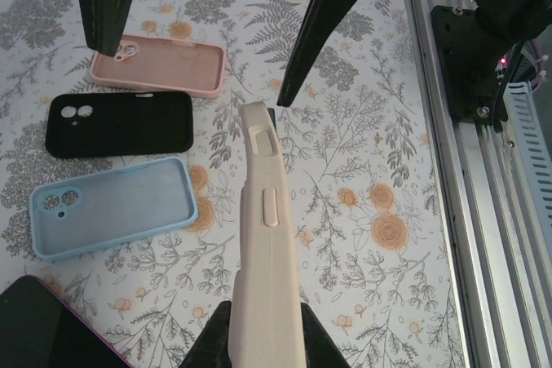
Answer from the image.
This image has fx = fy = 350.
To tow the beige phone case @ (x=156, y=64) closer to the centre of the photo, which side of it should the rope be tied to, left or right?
Right
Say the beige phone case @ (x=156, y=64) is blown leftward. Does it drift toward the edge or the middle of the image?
The edge
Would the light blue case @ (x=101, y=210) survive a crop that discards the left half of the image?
No
